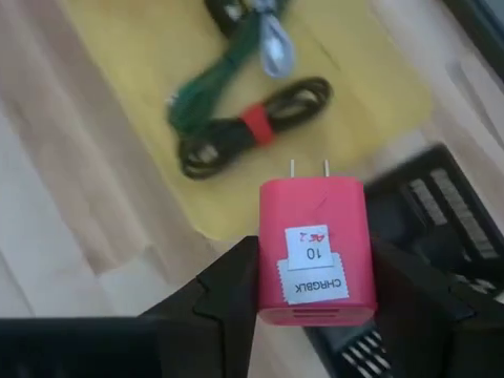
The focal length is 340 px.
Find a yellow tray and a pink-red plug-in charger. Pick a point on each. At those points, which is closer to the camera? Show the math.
Yellow tray: pixel (154, 41), depth ≈ 28.5 cm
Pink-red plug-in charger: pixel (315, 268), depth ≈ 8.9 cm
Comparison: 8.9 < 28.5
Answer: pink-red plug-in charger
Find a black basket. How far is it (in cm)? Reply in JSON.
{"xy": [427, 213], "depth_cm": 27.0}
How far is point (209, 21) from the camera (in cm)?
29.7
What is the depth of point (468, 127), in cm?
31.9
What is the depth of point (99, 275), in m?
0.240
